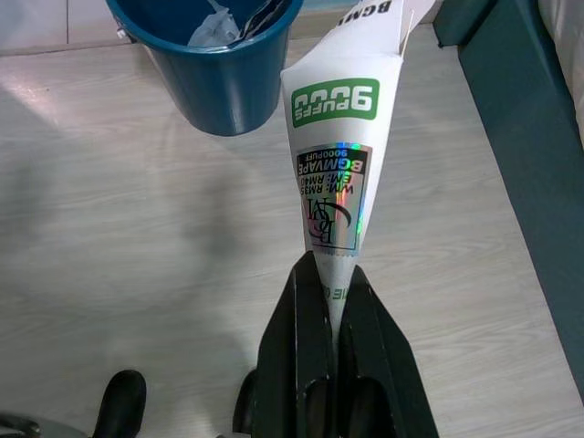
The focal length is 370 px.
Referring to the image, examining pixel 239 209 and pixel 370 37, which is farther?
pixel 239 209

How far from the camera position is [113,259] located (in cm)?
70.8

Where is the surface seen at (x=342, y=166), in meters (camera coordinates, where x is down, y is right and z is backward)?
(-0.009, 0.009, -0.071)

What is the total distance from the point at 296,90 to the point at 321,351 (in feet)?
0.174

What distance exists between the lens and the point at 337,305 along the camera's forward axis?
76 mm

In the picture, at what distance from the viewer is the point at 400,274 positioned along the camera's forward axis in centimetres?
71.3

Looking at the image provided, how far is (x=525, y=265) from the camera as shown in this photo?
733 millimetres

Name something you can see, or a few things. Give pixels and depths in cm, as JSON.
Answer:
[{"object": "shiny foil sticker", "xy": [339, 160], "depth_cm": 7.1}]

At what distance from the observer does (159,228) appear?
72.7 cm

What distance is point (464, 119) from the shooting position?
0.840 m

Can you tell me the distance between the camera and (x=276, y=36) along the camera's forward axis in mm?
531

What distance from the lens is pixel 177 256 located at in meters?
0.714

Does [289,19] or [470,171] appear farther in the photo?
[470,171]

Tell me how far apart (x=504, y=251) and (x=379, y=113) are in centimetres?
78.8

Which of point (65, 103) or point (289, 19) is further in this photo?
point (65, 103)

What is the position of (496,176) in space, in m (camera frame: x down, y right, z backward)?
(-0.076, 0.436, -0.795)

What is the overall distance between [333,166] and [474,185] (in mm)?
808

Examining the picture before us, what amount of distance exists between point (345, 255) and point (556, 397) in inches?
32.02
